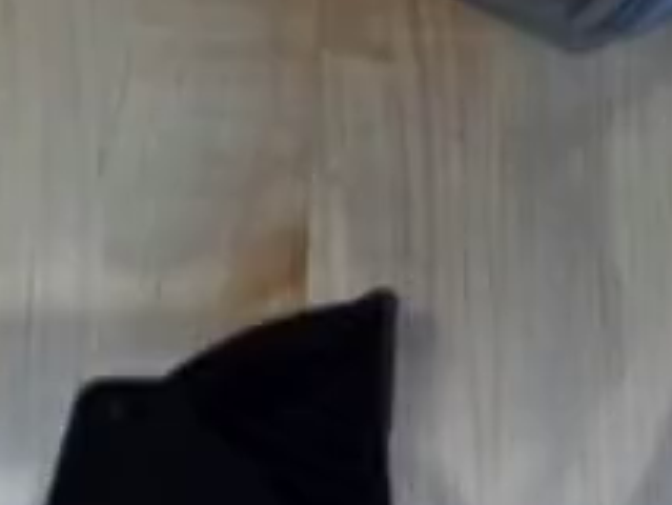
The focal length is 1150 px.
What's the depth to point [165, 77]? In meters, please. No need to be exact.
0.27

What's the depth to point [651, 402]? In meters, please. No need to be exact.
0.28

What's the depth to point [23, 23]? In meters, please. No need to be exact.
0.27

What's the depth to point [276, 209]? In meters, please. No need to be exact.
0.27

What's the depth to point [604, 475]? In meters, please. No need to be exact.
0.27

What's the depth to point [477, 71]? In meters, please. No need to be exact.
0.28

